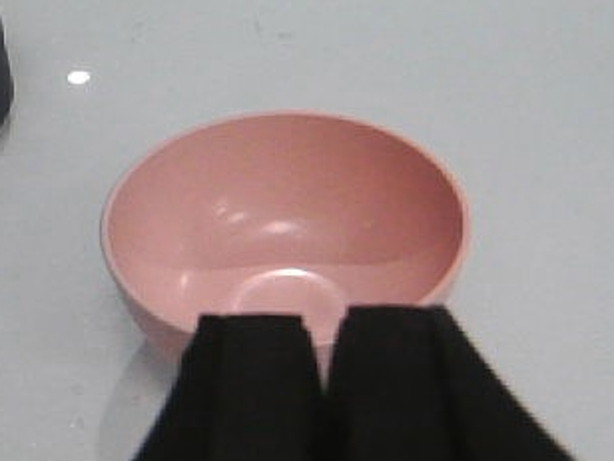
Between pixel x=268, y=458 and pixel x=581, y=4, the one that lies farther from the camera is pixel x=581, y=4.
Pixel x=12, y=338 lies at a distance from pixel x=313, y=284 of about 4.8 inches.
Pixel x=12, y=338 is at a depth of 15.6 inches.
